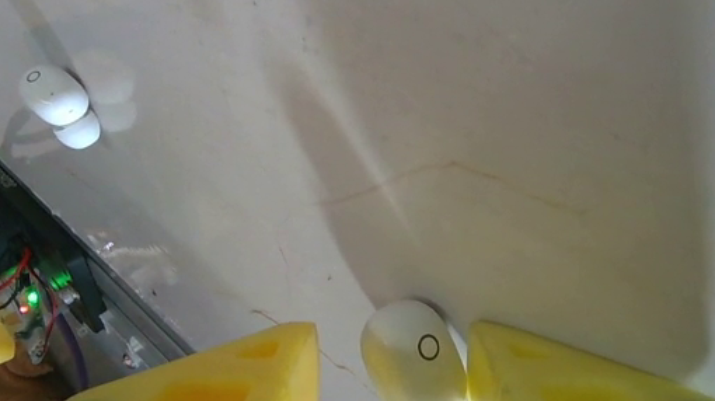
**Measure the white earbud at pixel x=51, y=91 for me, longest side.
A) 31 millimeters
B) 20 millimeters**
B) 20 millimeters

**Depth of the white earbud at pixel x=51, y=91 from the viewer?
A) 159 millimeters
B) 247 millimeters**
A) 159 millimeters

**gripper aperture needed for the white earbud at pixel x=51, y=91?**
14 millimeters.

